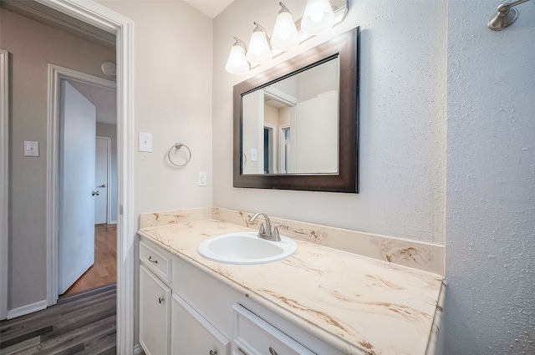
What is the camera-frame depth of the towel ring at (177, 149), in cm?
142.9
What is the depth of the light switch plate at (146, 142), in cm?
127.9
